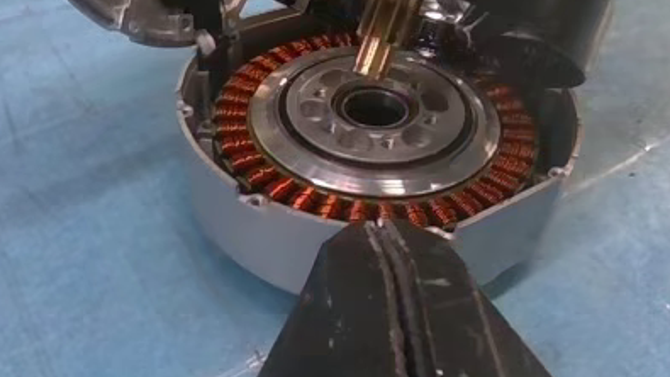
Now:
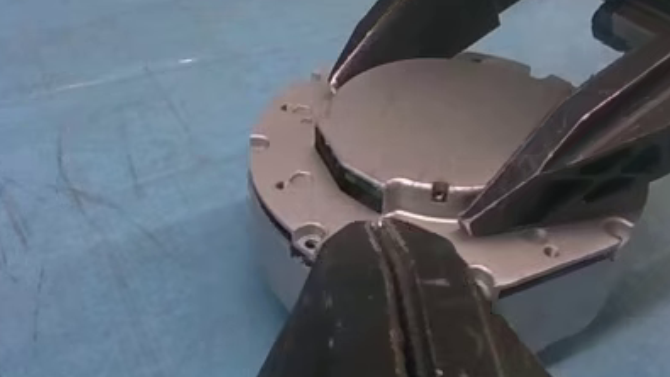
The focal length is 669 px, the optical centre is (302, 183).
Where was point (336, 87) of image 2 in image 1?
moved
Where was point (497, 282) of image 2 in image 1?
hidden
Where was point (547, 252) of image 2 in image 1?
moved
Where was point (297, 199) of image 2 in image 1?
moved
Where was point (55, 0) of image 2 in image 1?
out of view
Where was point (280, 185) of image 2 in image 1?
moved
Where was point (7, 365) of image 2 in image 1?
out of view
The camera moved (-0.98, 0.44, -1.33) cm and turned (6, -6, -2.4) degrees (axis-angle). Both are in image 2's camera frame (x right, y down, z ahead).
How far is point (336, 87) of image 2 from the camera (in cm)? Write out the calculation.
Same point in image 1: it moved, so can't triangulate
Estimated depth ≈ 17.5 cm
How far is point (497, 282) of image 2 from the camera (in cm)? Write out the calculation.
Same point in image 1: hidden, so can't triangulate
Estimated depth ≈ 12.8 cm
